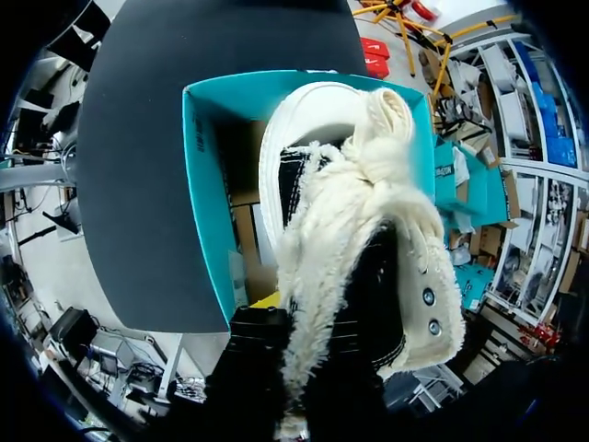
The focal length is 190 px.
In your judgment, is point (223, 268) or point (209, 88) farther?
point (223, 268)

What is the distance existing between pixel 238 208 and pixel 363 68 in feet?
1.267

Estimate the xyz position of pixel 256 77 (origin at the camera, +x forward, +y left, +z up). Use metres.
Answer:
(0.142, 0.037, 0.130)

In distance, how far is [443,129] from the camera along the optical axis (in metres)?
1.031

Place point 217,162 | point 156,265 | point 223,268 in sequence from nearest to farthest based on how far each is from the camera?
point 223,268, point 217,162, point 156,265

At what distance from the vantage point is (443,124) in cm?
102.1

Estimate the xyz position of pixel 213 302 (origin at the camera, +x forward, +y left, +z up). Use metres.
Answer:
(0.337, 0.167, -0.167)

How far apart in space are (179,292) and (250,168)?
280mm

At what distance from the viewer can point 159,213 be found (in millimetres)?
281

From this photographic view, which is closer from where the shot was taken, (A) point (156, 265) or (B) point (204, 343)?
(A) point (156, 265)

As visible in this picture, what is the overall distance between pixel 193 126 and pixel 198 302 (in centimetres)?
32.8

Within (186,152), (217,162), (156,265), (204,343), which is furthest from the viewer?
(204,343)

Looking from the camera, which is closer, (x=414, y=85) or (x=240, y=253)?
(x=240, y=253)

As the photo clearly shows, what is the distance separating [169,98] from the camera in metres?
0.239

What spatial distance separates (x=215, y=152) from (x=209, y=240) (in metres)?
0.128

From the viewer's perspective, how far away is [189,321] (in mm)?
335

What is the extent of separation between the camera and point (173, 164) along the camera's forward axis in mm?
271

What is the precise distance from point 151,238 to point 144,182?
104mm

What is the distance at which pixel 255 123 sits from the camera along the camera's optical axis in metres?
0.286

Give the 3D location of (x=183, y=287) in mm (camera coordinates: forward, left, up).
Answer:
(318, 222, -135)

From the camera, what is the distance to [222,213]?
238mm

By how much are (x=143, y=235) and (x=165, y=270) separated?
0.262ft

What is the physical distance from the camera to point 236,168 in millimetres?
297
